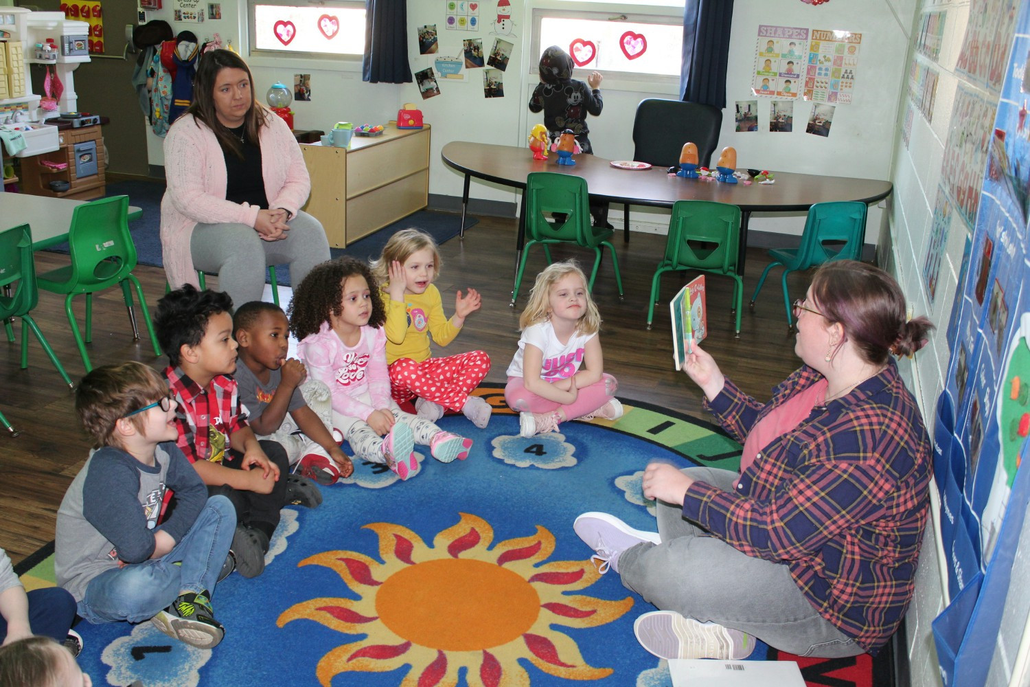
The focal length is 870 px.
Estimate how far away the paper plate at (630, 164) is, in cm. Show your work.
Endpoints: (610, 165), (651, 165)
Real size ≈ 24.4 cm
Apparent size = 651 - 610 = 41 px
Distance from the camera = focal length * real size / apparent size = 870 * 24.4 / 41 = 517.8 cm
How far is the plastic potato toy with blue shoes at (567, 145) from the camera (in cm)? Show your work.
Endpoints: (567, 129), (567, 165)
Real size ≈ 21.8 cm
Apparent size = 165 - 129 = 36 px
Distance from the camera = focal length * real size / apparent size = 870 * 21.8 / 36 = 526.8 cm
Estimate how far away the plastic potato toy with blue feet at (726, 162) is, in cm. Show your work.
Endpoints: (727, 146), (727, 182)
Real size ≈ 20.7 cm
Apparent size = 182 - 146 = 36 px
Distance from the camera = focal length * real size / apparent size = 870 * 20.7 / 36 = 500.2 cm
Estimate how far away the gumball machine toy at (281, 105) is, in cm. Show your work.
Endpoints: (279, 82), (292, 129)
Real size ≈ 33.3 cm
Apparent size = sqrt((292 - 279)^2 + (129 - 82)^2) = 49 px
Distance from the camera = focal length * real size / apparent size = 870 * 33.3 / 49 = 591.2 cm
